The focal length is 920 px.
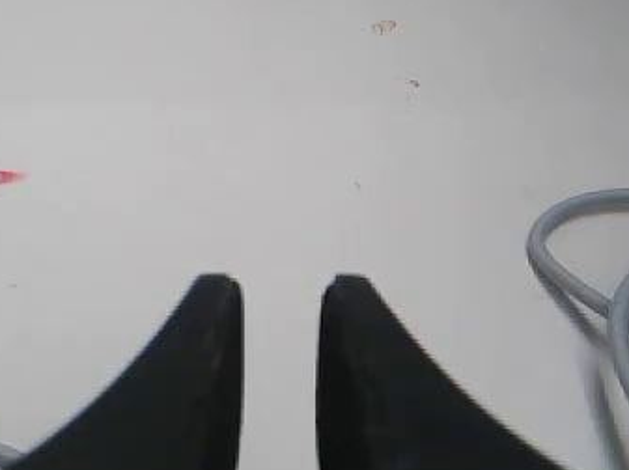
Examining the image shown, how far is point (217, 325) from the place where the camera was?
10.1 cm

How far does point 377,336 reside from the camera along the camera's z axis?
100 mm

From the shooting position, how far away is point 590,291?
0.364 metres

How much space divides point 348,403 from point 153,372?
2.0cm

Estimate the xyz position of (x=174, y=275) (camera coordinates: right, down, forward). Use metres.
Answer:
(-0.058, 0.017, 0.385)

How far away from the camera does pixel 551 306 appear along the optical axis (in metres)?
0.374

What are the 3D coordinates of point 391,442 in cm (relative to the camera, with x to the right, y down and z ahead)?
(0.6, 1.7, 7.9)

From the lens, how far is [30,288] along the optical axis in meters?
0.378

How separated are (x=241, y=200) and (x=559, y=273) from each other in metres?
0.142

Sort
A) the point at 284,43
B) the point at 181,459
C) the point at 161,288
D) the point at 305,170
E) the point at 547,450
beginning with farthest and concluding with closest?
the point at 284,43, the point at 305,170, the point at 161,288, the point at 547,450, the point at 181,459

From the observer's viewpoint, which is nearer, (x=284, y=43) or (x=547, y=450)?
(x=547, y=450)

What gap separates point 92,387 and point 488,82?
280 mm

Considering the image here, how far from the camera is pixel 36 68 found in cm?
51.6

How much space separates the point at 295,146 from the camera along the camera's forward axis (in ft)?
1.504

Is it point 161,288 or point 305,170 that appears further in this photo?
point 305,170

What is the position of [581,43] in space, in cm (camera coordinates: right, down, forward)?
(15.6, -11.2, 54.1)

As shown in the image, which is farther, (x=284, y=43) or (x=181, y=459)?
(x=284, y=43)

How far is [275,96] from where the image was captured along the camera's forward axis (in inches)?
19.51

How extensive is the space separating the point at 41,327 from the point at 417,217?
0.168 metres

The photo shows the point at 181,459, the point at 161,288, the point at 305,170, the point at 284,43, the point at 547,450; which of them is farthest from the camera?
the point at 284,43

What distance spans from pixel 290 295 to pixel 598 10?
31.8cm

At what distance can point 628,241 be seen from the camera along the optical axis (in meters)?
0.404

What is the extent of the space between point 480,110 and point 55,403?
265mm
